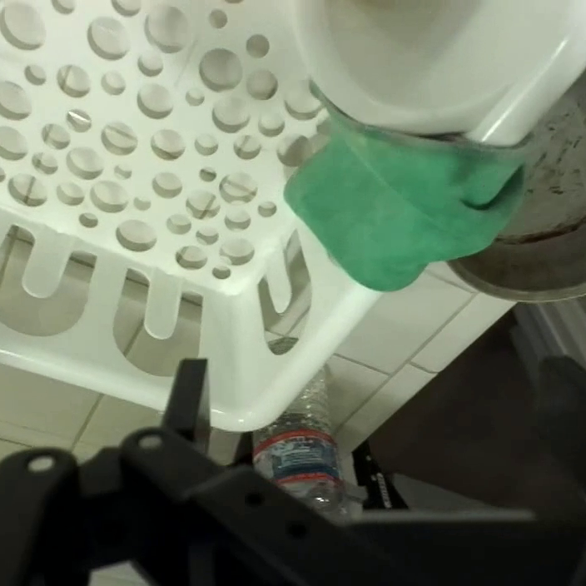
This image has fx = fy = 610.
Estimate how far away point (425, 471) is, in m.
2.092
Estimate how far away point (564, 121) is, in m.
0.372
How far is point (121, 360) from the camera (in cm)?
36.2
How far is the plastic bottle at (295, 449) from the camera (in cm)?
43.7
